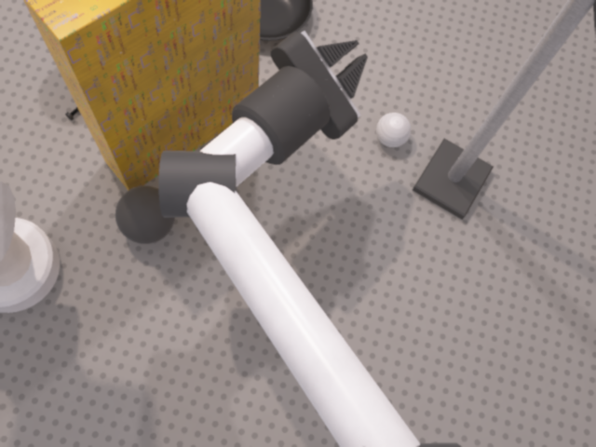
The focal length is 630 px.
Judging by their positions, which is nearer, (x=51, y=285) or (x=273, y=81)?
(x=273, y=81)

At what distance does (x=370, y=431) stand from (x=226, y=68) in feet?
1.403

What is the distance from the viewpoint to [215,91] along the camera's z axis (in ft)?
2.297

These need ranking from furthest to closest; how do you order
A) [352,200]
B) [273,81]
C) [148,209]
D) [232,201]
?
[352,200] → [148,209] → [273,81] → [232,201]

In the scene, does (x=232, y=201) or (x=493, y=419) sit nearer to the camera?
(x=232, y=201)

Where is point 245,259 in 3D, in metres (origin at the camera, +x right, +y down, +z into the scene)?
(-0.040, 0.027, 0.480)

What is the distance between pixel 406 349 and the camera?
0.714m

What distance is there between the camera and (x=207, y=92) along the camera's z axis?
68.9cm

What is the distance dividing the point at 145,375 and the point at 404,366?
288 mm

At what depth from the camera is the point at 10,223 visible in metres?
0.592

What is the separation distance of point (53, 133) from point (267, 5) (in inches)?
13.14

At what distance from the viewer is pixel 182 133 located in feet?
2.380

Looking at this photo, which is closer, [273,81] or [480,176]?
[273,81]

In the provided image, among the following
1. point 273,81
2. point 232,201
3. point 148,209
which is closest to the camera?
point 232,201

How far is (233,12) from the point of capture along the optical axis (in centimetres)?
60.3

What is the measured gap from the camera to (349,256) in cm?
74.8

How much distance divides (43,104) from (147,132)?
207 mm

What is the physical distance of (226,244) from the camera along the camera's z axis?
1.613ft

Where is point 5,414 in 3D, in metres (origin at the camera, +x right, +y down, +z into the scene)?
(-0.309, 0.202, 0.661)

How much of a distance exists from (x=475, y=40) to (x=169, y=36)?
481 millimetres

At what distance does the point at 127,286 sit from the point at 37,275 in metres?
0.096

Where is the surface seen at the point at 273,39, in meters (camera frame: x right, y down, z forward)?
(-0.032, -0.239, 0.814)

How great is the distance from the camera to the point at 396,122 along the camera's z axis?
766mm
